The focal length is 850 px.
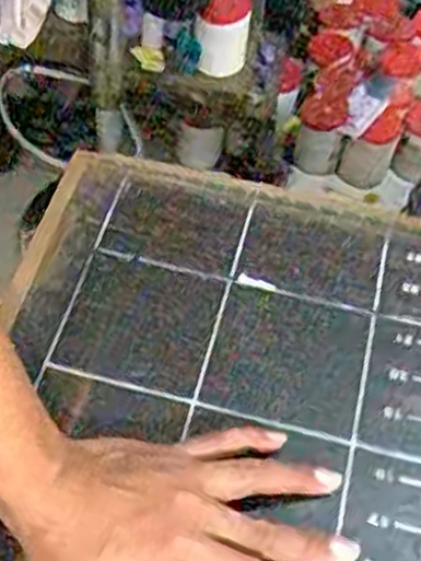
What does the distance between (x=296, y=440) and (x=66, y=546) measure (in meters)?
0.16

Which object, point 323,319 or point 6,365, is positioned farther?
point 323,319

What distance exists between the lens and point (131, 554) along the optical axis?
1.466 ft

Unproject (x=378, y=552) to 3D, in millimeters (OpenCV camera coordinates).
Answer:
(94, 153, 494)

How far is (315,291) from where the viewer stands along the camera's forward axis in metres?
0.60

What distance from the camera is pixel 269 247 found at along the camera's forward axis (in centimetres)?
62.6

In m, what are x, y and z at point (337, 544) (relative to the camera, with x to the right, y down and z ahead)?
(0.070, 0.147, 0.487)

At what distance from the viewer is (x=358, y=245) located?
62.9cm

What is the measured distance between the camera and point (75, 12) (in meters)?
1.68

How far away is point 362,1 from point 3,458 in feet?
5.89

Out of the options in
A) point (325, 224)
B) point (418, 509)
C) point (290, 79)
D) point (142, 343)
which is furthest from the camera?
point (290, 79)

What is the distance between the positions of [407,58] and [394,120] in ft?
0.84

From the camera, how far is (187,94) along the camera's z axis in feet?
5.66

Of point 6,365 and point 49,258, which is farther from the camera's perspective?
point 49,258

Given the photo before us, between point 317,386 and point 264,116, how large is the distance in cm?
134.8

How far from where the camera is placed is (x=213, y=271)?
612 millimetres

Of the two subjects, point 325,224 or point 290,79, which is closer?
point 325,224

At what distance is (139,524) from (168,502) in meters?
0.02

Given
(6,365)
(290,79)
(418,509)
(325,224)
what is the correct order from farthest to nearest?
(290,79)
(325,224)
(418,509)
(6,365)

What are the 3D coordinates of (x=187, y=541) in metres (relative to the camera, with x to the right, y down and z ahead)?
(-0.012, 0.138, 0.454)

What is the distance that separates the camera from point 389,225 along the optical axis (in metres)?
0.65

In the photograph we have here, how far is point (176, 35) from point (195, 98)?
138mm

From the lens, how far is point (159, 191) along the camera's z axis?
65.3 cm
